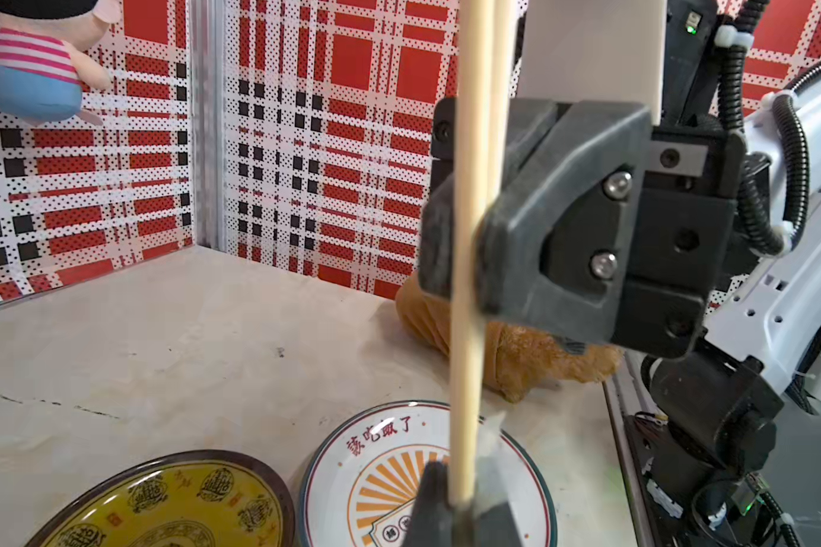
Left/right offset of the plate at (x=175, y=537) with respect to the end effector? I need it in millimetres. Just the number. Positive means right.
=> -190
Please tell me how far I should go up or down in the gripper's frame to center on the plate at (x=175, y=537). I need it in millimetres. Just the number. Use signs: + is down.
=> 193
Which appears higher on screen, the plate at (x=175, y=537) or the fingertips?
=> The fingertips
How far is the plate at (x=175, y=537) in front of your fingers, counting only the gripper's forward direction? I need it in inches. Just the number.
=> 3.9
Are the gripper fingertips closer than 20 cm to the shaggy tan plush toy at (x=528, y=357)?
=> No
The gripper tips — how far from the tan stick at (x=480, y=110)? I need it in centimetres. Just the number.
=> 8.0
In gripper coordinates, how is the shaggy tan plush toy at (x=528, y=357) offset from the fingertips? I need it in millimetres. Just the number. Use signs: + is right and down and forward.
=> (78, 203, 283)
